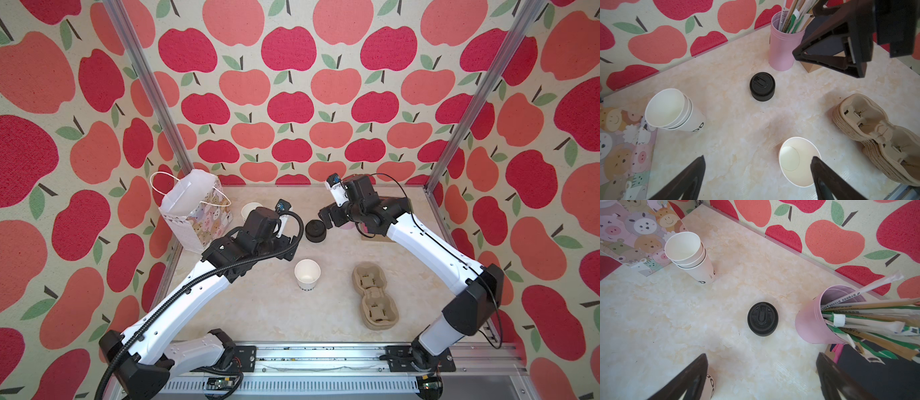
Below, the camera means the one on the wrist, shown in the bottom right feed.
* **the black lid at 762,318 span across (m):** 0.088
